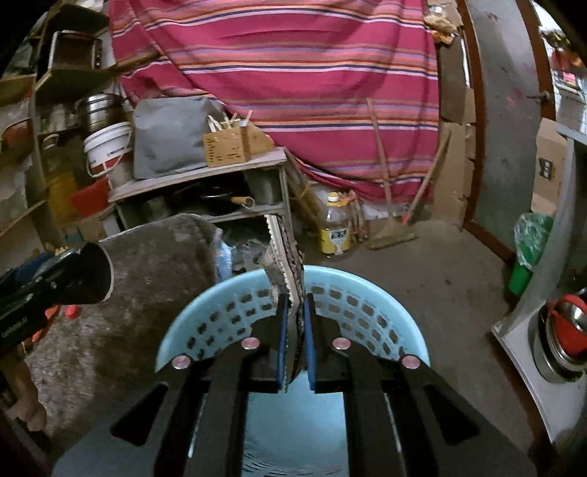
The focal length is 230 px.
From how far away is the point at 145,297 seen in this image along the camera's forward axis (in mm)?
258

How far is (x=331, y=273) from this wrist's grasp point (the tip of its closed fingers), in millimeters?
142

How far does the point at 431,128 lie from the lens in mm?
1086

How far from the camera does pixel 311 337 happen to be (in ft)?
0.266

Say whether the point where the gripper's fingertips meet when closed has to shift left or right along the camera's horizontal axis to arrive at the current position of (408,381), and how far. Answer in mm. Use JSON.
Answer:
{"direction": "right", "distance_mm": 33}

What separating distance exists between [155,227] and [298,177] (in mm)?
728

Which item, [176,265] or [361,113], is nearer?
[176,265]

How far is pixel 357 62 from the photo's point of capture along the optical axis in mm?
875

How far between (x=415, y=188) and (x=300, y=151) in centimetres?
76.5

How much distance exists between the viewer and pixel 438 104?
1.001 m

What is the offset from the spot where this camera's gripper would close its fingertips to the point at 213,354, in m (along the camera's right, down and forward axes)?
(-0.104, 0.106, 0.116)

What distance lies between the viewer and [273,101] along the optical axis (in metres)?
0.951

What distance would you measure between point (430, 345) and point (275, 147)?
1.105 metres

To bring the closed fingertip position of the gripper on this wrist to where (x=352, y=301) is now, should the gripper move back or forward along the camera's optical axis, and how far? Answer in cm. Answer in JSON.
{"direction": "forward", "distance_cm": 13.1}

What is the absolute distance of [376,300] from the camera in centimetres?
23.0

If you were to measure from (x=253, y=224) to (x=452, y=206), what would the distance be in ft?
4.257

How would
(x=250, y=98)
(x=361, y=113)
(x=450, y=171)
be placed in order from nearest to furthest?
(x=250, y=98) → (x=361, y=113) → (x=450, y=171)

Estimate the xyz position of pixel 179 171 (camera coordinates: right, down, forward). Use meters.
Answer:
(-0.467, -0.282, 0.800)

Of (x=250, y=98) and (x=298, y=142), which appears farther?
(x=298, y=142)

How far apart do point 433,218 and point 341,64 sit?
1177mm

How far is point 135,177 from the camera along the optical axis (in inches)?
35.50

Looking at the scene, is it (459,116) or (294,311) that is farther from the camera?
(459,116)

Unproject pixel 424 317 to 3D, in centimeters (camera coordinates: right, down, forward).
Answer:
(51.1, 30.5, 75.1)

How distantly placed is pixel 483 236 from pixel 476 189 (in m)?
0.300

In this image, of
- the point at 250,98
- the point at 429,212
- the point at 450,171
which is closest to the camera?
the point at 250,98

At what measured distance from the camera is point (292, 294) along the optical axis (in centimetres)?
11.4

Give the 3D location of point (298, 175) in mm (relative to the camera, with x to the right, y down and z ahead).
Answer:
(18, -314, 1052)
